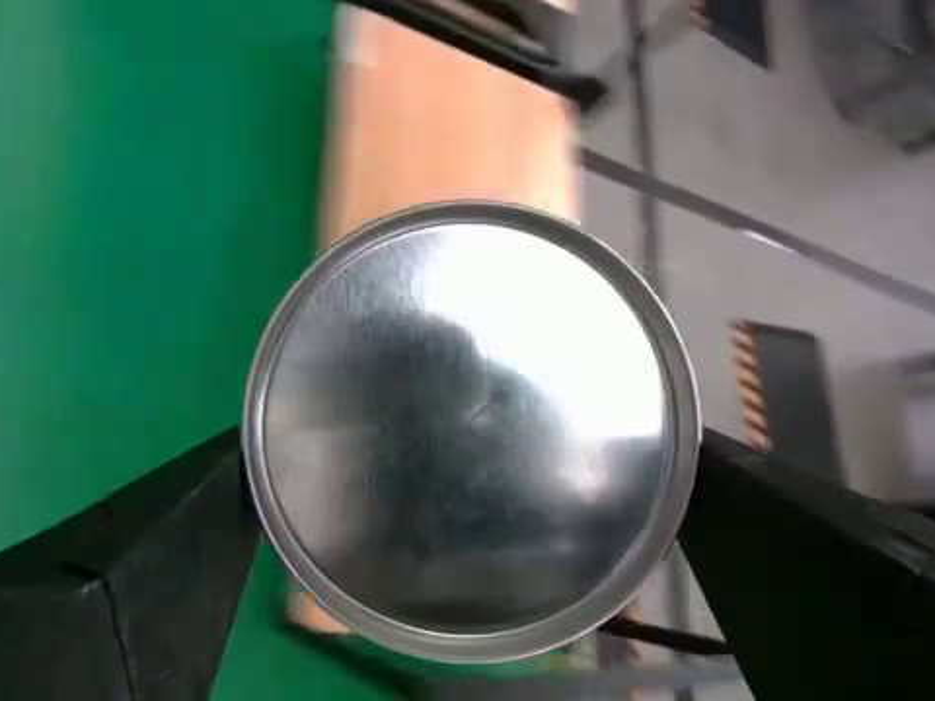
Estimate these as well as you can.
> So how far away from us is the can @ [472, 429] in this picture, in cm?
9.4 centimeters.
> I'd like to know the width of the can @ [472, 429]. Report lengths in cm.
roughly 6.6 centimeters
